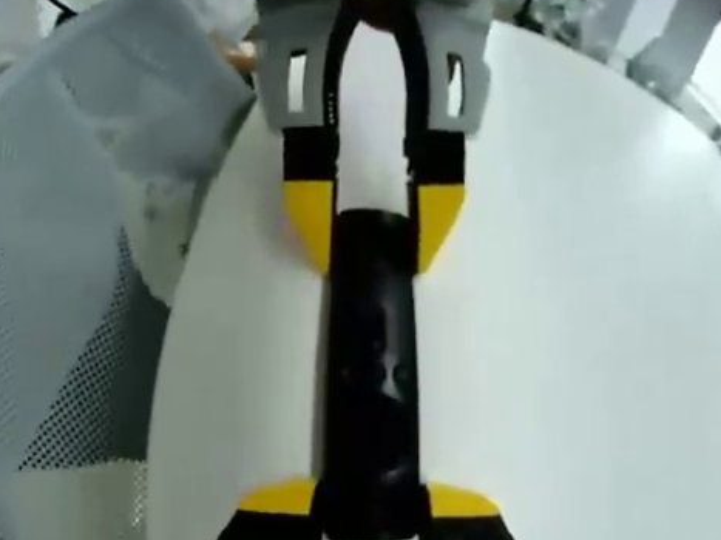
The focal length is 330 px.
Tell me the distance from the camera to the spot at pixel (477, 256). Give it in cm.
about 17.1cm
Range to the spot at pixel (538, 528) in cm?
about 9.8cm
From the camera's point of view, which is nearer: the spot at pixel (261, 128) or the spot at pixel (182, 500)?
the spot at pixel (182, 500)
